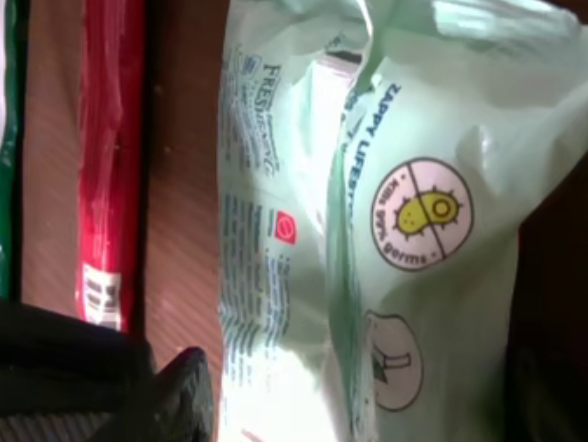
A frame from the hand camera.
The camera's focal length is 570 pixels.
What lateral direction should the gripper take to retreat from the pale green packet at pixel [492, 82]?
Answer:
left
Determine whether the red plastic snack packet at pixel [105, 269] must be displaced right or left in the image frame to align with the gripper.
Answer:
right
To end up at the pale green packet at pixel [492, 82], does the red plastic snack packet at pixel [105, 269] have to move farther from the camera or closer to it?
Answer:
closer
Up or down in the image: which way must the pale green packet at pixel [492, 82] move to reach the red plastic snack packet at pixel [105, 269]?
Answer:
down
